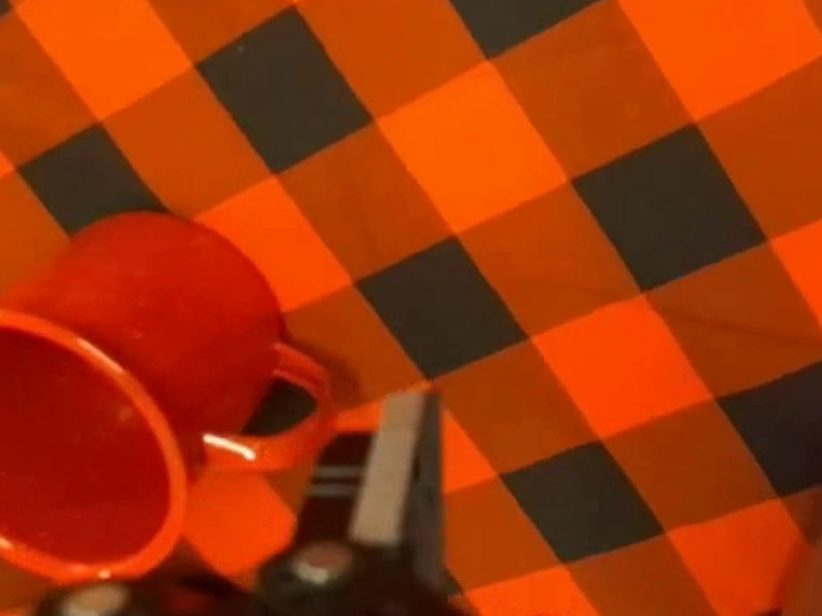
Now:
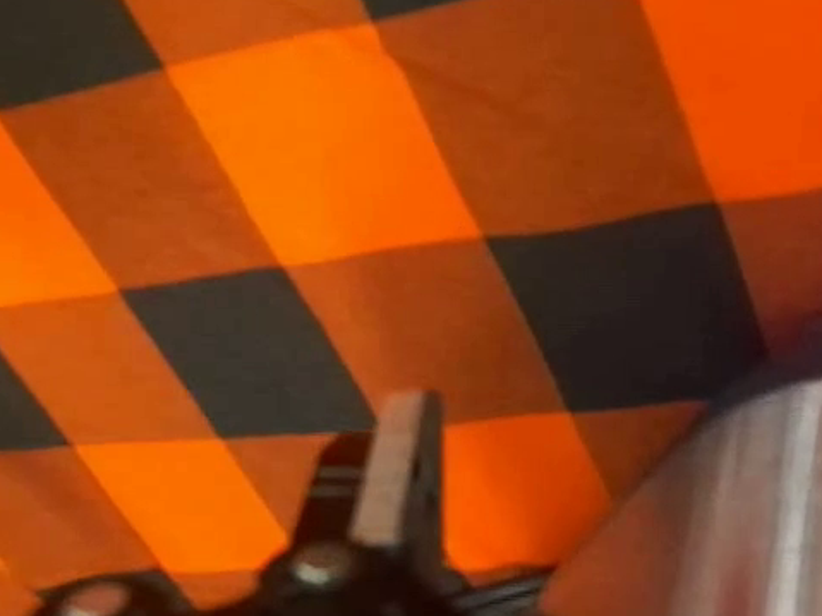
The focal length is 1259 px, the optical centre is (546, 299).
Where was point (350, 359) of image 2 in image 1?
[643, 491]
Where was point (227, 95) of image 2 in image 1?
[564, 346]
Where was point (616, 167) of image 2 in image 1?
[784, 344]
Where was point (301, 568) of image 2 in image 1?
on the gripper
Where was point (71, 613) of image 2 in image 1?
on the gripper
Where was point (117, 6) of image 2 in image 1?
[503, 309]
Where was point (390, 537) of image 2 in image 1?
on the gripper
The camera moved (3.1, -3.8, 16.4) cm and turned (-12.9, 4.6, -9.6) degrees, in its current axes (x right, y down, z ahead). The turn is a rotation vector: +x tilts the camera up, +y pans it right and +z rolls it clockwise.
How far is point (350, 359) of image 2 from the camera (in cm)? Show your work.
In image 1: (643, 491)
Lens distortion: small
Corrected for the turn = (643, 491) rotated by (12.9, -4.6, 9.6) degrees = (532, 212)
Shift in x = 532 − 350 = 182 px
Pixels from centre = 532 − 546 = -14 px
Depth = (focal length × move right − pixels from centre × move ahead) / shift = (1259 × 3.1 − (-14) × 16.4) / 182 = (3902.9 − (-229.6)) / 182 = 4132.5 / 182 = 22.7 cm
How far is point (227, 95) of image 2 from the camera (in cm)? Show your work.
In image 1: (564, 346)
Lens distortion: small
Corrected for the turn = (564, 346) rotated by (12.9, -4.6, 9.6) degrees = (478, 54)
Shift in x = 478 − 227 = 251 px
Pixels from centre = 478 − 546 = -68 px
Depth = (focal length × move right − pixels from centre × move ahead) / shift = (1259 × 3.1 − (-68) × 16.4) / 251 = (3902.9 − (-1115.2)) / 251 = 5018.1 / 251 = 20.0 cm
